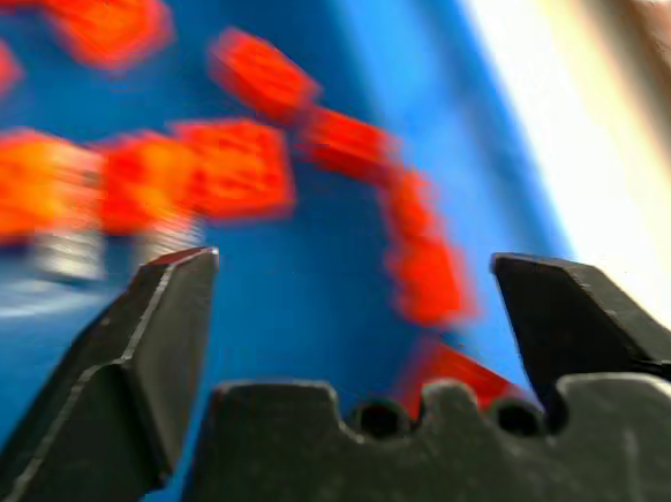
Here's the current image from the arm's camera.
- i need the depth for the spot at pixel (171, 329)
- The photo places the spot at pixel (171, 329) at a depth of 7.2cm.
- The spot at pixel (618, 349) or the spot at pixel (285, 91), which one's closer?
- Of the spot at pixel (285, 91) and the spot at pixel (618, 349), the one in front from the camera's view is the spot at pixel (618, 349).
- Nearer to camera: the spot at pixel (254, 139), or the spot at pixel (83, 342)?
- Between the spot at pixel (254, 139) and the spot at pixel (83, 342), the one closer to the camera is the spot at pixel (83, 342).
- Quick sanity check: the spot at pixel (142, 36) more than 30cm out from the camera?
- no
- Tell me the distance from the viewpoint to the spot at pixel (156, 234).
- The estimated depth of the spot at pixel (156, 234) from the camera is 15.0cm.
